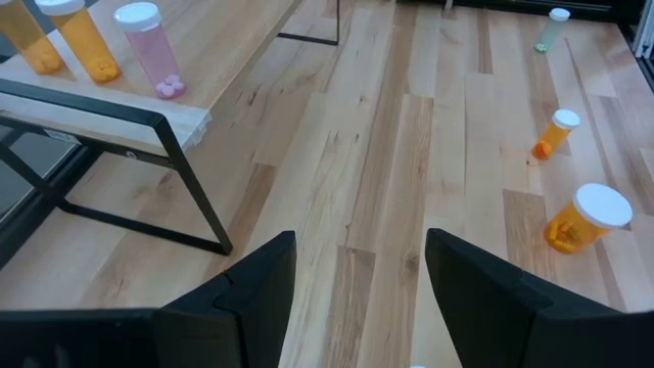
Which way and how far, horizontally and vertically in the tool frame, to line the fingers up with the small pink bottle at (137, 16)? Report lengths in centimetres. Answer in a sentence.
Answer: The in-plane displacement from the gripper axis to the small pink bottle at (137, 16) amounts to 13.2 centimetres to the left and 8.6 centimetres up.
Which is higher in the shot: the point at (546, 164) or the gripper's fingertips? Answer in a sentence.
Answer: The point at (546, 164) is higher in the shot.
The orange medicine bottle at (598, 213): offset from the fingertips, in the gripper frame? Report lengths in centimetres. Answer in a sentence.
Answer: Move 22.8 centimetres to the right, 6.6 centimetres down and 17.1 centimetres forward.
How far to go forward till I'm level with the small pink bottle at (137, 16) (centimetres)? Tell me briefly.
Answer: Estimated 13.4 centimetres.
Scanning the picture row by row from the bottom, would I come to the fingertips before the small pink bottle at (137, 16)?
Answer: Yes.
